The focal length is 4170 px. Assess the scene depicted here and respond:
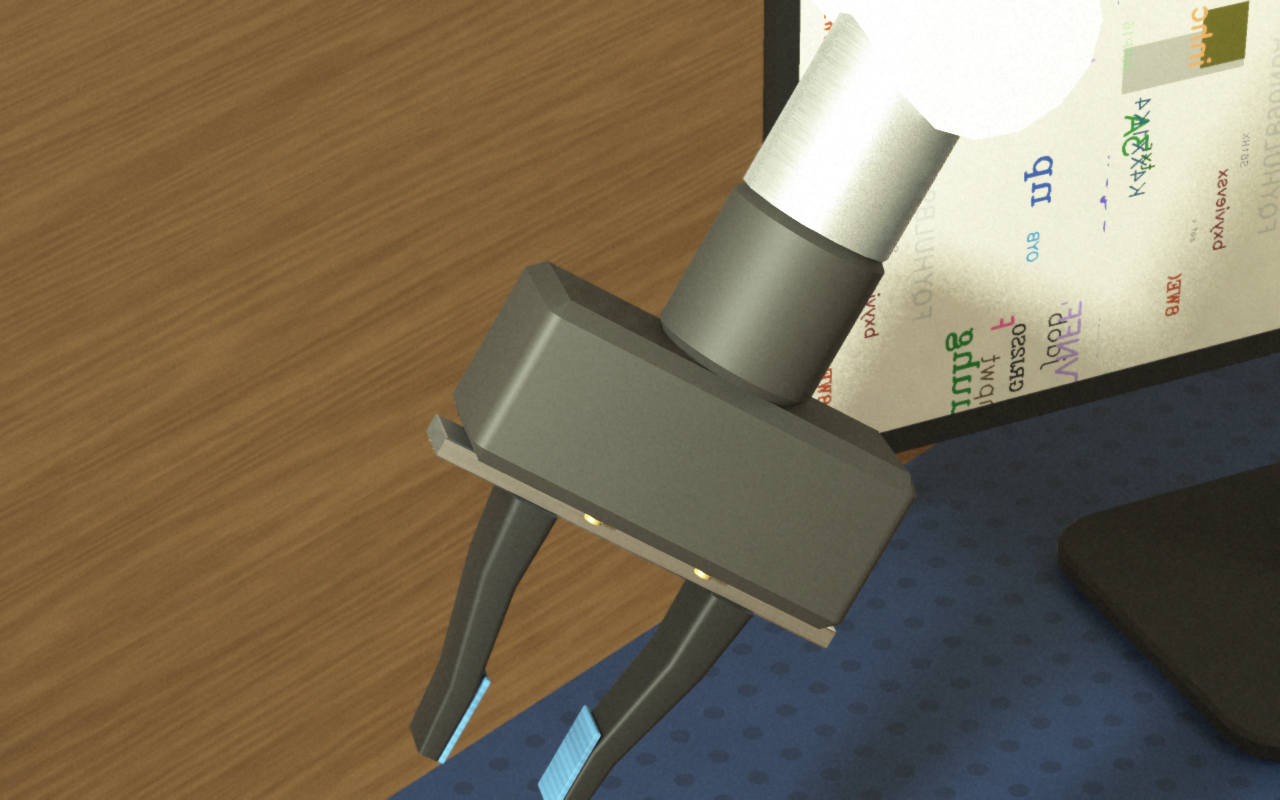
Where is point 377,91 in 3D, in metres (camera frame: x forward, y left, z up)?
(4.016, 0.253, 0.297)

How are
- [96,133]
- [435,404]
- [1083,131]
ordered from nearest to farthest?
1. [1083,131]
2. [435,404]
3. [96,133]

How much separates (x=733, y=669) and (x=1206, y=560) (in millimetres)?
197

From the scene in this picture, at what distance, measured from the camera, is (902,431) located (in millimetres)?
1493

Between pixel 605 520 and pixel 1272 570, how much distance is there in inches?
23.87

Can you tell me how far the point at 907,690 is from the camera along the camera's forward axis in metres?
1.591

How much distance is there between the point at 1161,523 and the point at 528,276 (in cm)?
62.0

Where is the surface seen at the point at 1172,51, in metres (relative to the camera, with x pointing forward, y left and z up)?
(1.460, -0.187, 0.122)

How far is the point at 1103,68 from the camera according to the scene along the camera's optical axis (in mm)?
1450

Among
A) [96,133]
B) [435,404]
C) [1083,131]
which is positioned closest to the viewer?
[1083,131]

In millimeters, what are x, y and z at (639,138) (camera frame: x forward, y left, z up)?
(3932, 0, 247)

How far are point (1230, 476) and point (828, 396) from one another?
289 mm

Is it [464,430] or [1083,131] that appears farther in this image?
[1083,131]

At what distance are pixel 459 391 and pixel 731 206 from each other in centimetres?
8.9

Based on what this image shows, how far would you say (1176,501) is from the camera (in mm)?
1682

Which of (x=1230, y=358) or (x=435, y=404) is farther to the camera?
(x=435, y=404)

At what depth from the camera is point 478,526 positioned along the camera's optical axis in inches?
43.99

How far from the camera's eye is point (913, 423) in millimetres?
1493

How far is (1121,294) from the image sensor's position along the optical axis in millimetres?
1505

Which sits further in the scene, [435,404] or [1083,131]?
[435,404]

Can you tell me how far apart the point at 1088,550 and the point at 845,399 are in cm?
21.7

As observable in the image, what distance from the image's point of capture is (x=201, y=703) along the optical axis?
3174 mm

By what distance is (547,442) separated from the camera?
3.542 feet
